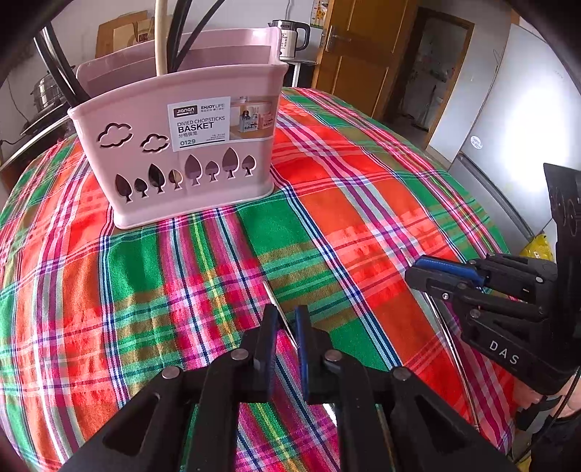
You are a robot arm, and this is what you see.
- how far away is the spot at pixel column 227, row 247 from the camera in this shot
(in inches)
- 5.8 in.
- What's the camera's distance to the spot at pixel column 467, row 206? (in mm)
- Close to 233 mm.
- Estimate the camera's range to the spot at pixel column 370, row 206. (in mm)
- Close to 193 mm.
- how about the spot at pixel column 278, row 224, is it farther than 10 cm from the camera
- yes
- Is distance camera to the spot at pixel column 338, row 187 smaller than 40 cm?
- yes
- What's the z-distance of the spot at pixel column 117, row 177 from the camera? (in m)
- About 0.115 m from the camera.
